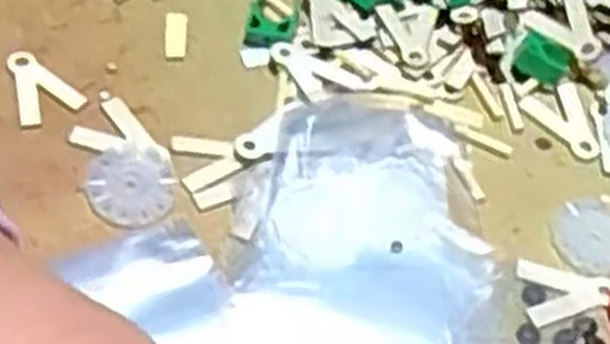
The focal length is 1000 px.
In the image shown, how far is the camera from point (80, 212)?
16.82 inches

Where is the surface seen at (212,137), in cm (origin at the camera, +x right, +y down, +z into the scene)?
(-4.3, -1.6, 45.6)

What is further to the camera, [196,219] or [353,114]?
[353,114]

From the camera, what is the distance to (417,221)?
444mm

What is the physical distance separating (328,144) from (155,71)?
9.2cm

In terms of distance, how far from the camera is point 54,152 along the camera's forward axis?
444 mm

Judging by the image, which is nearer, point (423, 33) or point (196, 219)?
point (196, 219)

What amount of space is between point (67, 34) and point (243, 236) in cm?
14.4

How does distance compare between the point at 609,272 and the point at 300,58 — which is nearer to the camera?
the point at 609,272

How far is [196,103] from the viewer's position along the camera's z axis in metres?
0.47

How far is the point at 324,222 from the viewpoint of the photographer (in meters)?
0.44

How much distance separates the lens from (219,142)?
454mm

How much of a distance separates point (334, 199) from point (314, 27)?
0.342 feet

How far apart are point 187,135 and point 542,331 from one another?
0.584 ft

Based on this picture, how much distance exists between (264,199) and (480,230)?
9.8cm

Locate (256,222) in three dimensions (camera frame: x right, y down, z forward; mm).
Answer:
(-21, 22, 435)

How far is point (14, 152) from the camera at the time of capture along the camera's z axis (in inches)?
17.35

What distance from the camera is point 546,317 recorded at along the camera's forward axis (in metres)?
0.43

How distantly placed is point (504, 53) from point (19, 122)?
0.24m

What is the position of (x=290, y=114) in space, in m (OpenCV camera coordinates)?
(-0.007, -0.027, 0.467)

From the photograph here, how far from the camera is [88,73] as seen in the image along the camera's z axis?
18.71 inches
